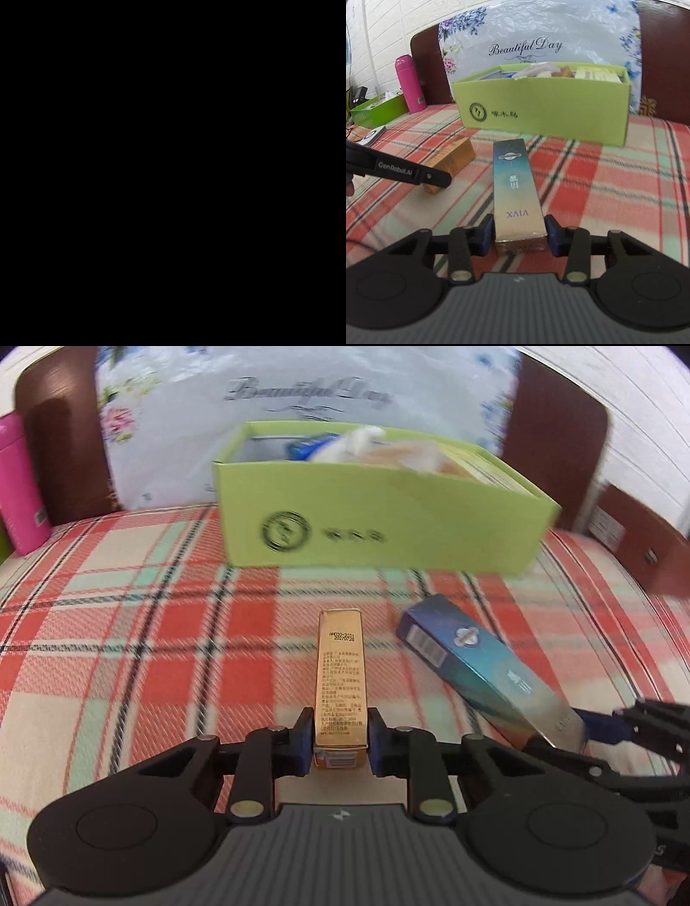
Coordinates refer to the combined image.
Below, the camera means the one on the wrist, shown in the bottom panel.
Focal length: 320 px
What width must the gripper clear to close on the gold box located at 342,687?
[A] 2 cm
[B] 9 cm
[C] 1 cm
[D] 4 cm
[A] 2 cm
What's the depth to the gold box located at 342,687?
[A] 40 cm
[B] 14 cm
[C] 8 cm
[D] 23 cm
[B] 14 cm
